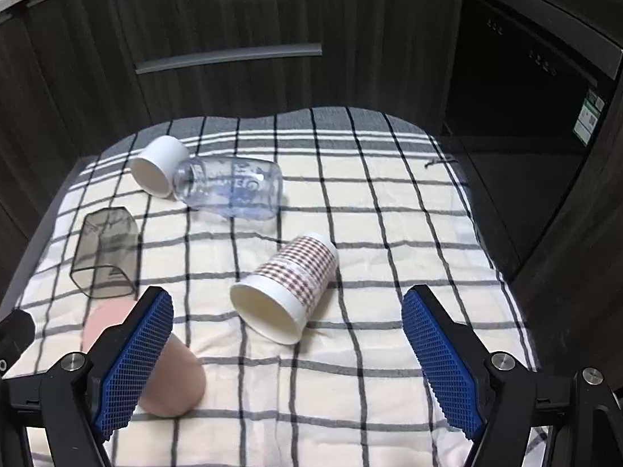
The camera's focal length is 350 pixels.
Operator: Which of the white cup at (155, 167) or the houndstooth paper cup at (277, 300) would come nearer the other if slid leftward in the camera's view?
A. the white cup B. the houndstooth paper cup
Robot: B.
Operator: If I'm looking into the lens and want the houndstooth paper cup at (277, 300) moved next to the white cup at (155, 167), do I move it to my left or right?
A. right B. left
Robot: A.
Operator: When a scanner sweeps this picture from top to bottom, does it reach the houndstooth paper cup at (277, 300) earlier than the white cup at (155, 167)?
A. no B. yes
Robot: A.
Operator: To focus on the white cup at (155, 167) instead of the houndstooth paper cup at (277, 300), should a photographer set the lens nearer or farther?
A. nearer B. farther
Robot: B.
